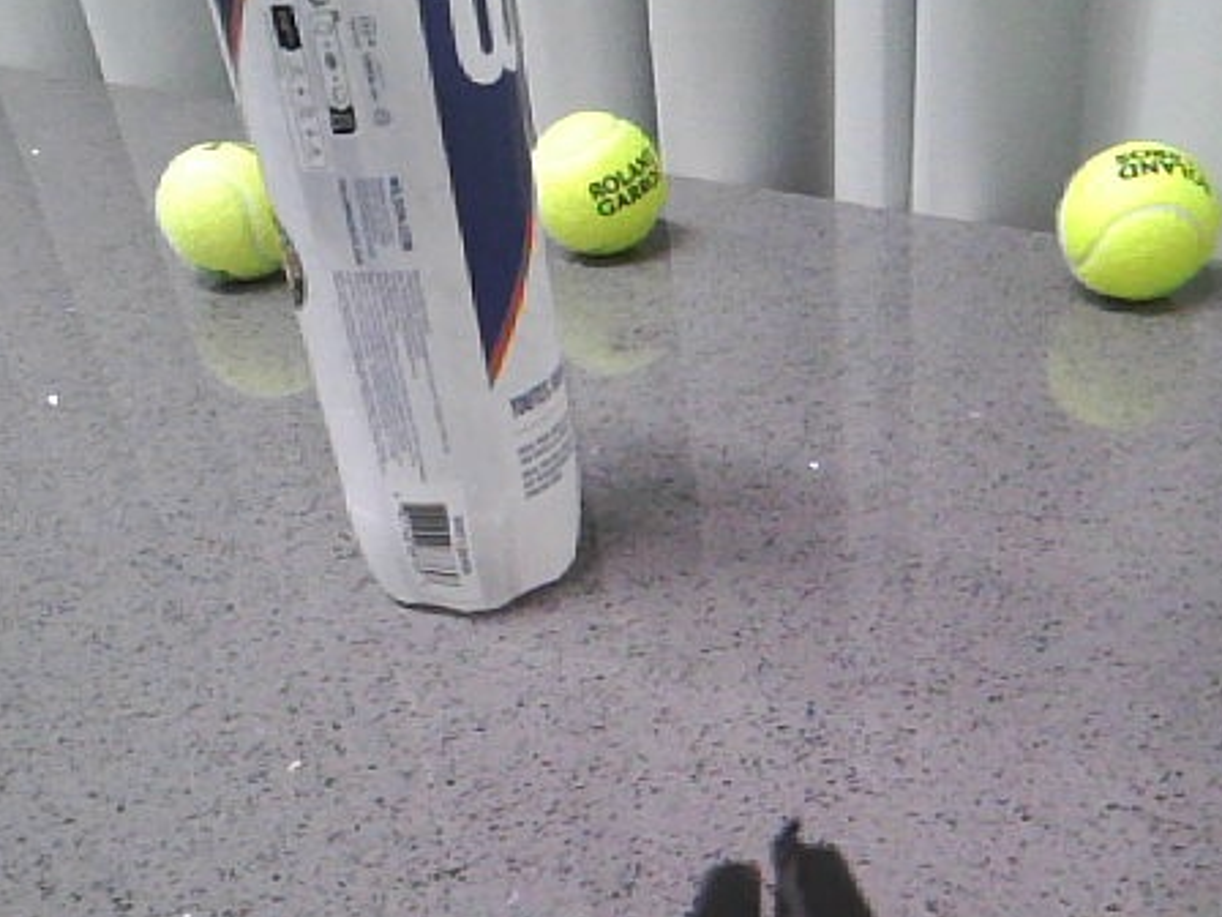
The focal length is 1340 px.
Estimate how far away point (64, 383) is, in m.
0.581
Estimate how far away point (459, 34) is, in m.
0.328
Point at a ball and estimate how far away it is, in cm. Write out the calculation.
Location: (1138, 211)
Edge pixels: (1082, 166), (1190, 274)
Apparent size = √((1190 - 1082)² + (274 - 166)²) = 153 px
True size ≈ 6.6 cm
Depth = focal length · true size / apparent size = 1340 · 6.6 / 153 = 57.8 cm
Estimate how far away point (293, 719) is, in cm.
39.0
